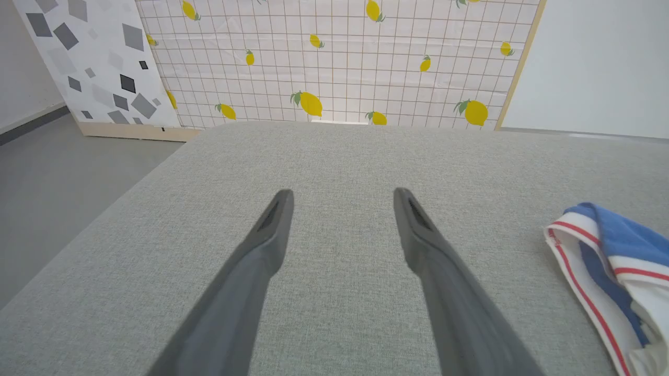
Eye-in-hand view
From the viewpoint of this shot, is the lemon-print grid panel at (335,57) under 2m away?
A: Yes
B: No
A: Yes

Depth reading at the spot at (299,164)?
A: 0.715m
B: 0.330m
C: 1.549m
B: 0.330m

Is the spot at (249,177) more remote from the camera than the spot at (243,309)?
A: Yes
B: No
A: Yes

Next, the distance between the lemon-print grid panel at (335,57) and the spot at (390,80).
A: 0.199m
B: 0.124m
A: 0.199m

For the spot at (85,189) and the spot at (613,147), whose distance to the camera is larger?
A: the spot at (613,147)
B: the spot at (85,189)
B: the spot at (85,189)

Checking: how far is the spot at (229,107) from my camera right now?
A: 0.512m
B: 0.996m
B: 0.996m

